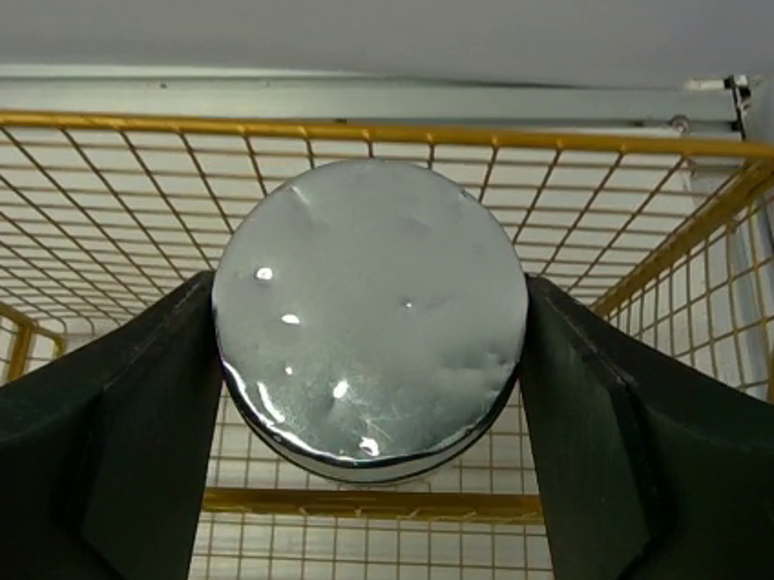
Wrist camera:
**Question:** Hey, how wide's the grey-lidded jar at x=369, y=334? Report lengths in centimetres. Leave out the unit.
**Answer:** 5.4

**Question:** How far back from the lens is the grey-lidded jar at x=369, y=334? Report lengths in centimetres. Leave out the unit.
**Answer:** 12.4

